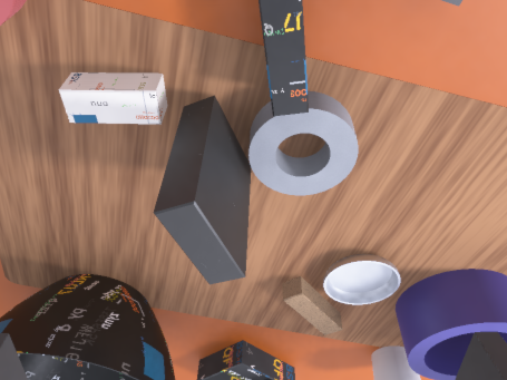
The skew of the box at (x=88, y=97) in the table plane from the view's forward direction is 89 deg.
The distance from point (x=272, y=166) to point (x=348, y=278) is 14.8 centimeters.
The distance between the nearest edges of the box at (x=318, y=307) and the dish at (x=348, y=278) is 1.2 centimeters.
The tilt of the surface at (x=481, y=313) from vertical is 0 deg.
